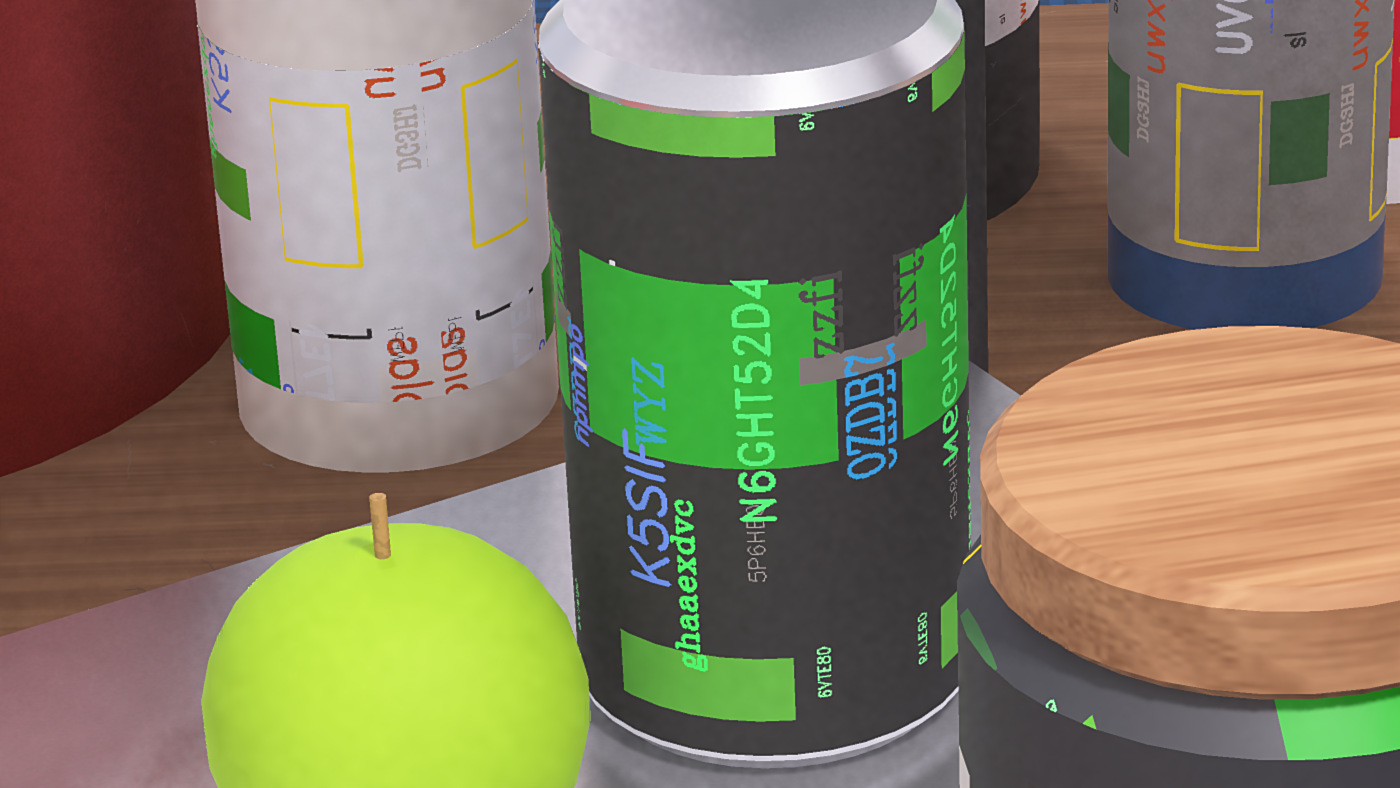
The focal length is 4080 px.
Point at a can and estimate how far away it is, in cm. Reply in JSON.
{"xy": [762, 364], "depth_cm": 62.4}
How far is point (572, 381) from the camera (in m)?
0.65
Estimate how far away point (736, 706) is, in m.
0.65
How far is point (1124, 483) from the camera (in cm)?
48.7
